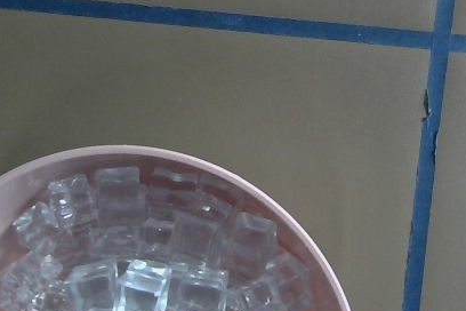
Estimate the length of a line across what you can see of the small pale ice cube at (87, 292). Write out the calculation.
Real span ≈ 2.3 cm
Edge pixels: (70, 292), (113, 292)
Span in the image = 113 − 70 = 43 px
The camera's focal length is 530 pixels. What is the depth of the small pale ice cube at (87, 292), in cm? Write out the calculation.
Distance from the camera = focal length × real span ÷ span in the image = 530 × 2.3 ÷ 43 = 28.3 cm
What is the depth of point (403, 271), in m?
0.316
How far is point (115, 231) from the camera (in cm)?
26.6
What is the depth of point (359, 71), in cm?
31.1
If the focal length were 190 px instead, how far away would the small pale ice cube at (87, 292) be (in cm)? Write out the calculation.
Distance from the camera = focal length × real span ÷ span in the image = 190 × 2.3 ÷ 43 = 10.2 cm
